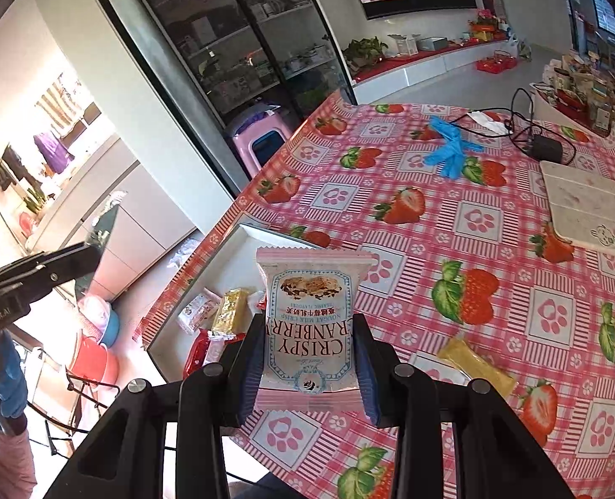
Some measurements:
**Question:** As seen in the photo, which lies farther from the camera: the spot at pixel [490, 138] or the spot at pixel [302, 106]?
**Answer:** The spot at pixel [302, 106] is more distant.

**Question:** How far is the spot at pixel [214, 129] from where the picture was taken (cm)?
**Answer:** Around 109.9cm.

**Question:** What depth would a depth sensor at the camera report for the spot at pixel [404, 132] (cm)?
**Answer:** Looks like 50.9cm.

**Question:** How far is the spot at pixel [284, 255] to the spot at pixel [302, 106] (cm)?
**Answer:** 174.5cm

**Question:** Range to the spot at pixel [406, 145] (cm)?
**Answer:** Somewhere near 47.8cm.

